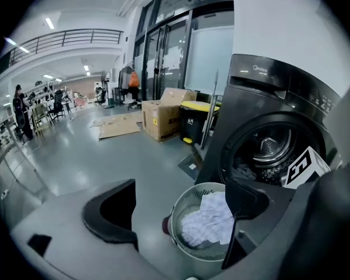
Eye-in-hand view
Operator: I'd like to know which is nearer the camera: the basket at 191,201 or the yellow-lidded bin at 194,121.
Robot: The basket.
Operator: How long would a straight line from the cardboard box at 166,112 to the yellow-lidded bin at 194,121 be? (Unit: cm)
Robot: 34.5 centimetres.
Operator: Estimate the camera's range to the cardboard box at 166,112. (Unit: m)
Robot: 0.996 metres.
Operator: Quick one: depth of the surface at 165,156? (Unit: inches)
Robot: 36.5 inches.
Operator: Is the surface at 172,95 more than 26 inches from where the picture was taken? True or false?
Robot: True.
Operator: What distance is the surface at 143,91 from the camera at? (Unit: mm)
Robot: 2449 millimetres.
